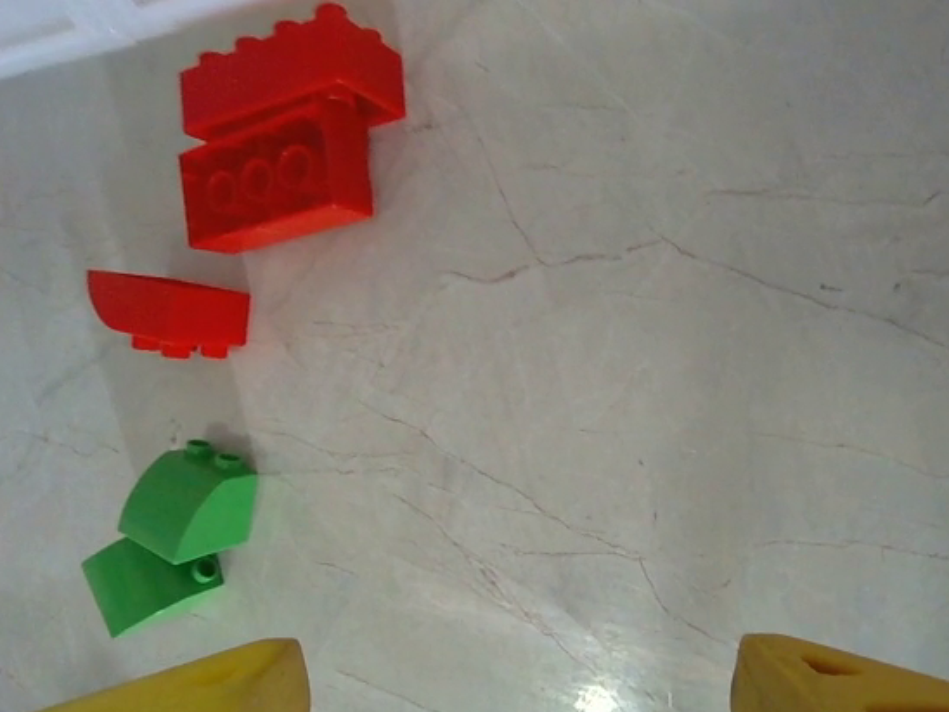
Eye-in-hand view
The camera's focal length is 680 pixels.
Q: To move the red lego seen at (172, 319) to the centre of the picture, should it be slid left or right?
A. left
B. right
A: B.
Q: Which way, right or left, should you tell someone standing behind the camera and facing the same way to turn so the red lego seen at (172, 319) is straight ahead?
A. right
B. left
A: B.
